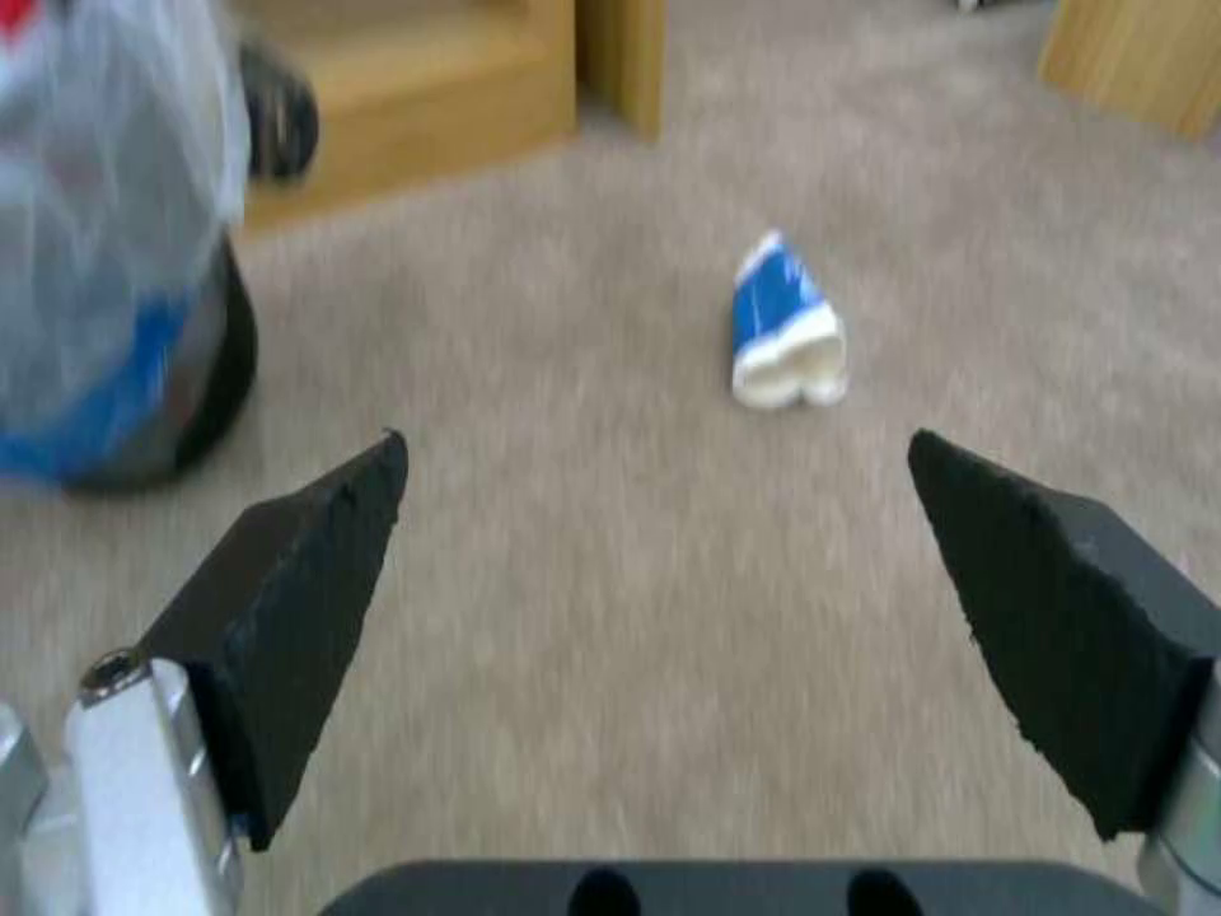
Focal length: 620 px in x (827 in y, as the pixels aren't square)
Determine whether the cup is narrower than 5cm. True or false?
false

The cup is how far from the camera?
approx. 52.4cm

